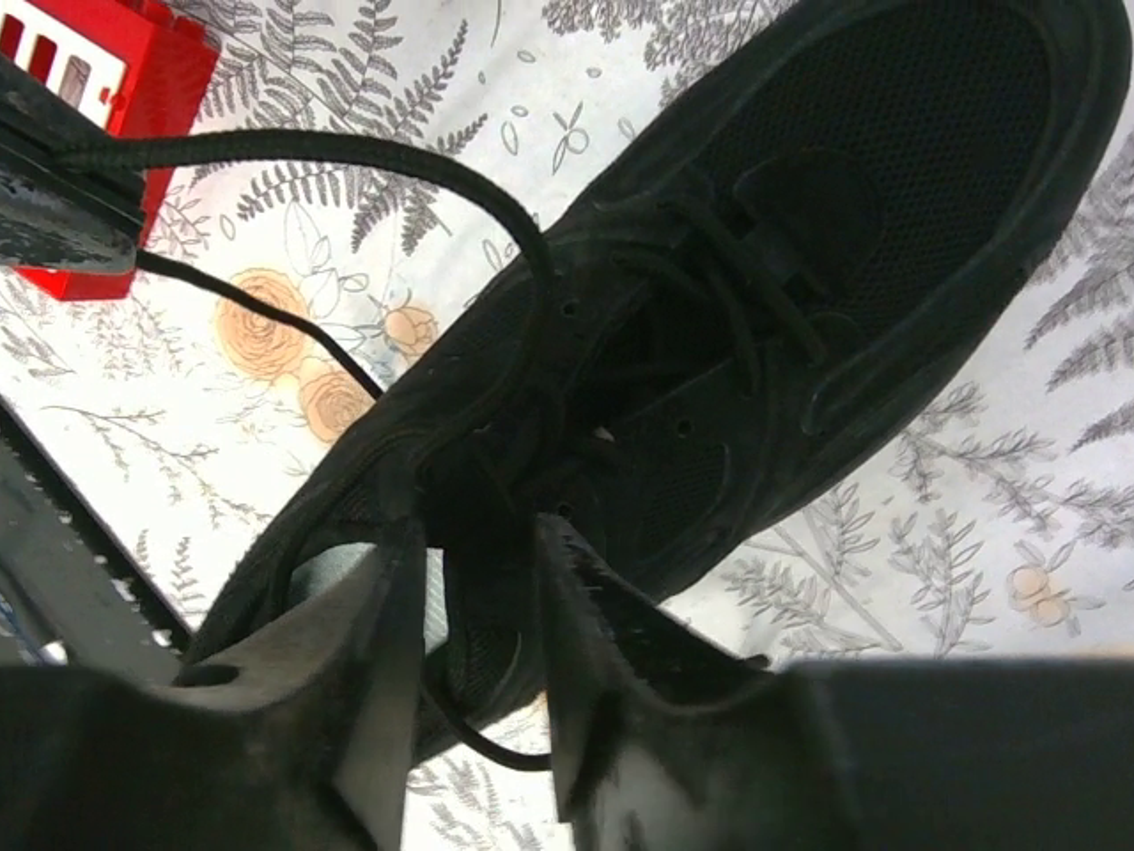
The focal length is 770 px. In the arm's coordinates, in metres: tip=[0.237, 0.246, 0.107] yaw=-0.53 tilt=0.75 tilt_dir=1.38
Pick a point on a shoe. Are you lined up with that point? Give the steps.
Shoe: at (803, 243)
Going straight down, the gripper lands at: (484, 524)
Offset right in the picture ≈ 0.058 m
Offset up in the picture ≈ 0.055 m
Picture right, in the arm's axes = (cos(yaw), sin(yaw)) = (cos(-0.53), sin(-0.53)) = (0.863, -0.506)
Picture up, in the arm's axes = (-sin(yaw), cos(yaw)) = (0.506, 0.863)
Move = offset right × picture right + offset up × picture up = 0.058 × (0.863, -0.506) + 0.055 × (0.506, 0.863) = (0.078, 0.018) m
Target = tip + move = (0.237, 0.246) + (0.078, 0.018) = (0.315, 0.264) m
Distance to move = √(0.078² + 0.018²) = 0.080 m
Lined up (within 0.02 m)? 0.080 ≥ 0.02, so no
